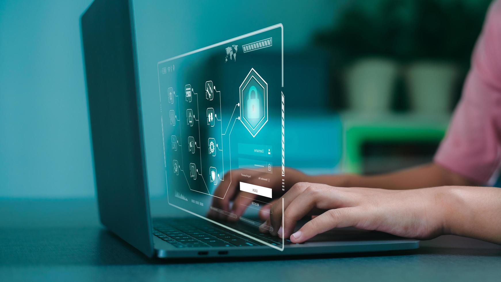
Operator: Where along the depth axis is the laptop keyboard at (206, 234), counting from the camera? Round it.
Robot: about 53 cm
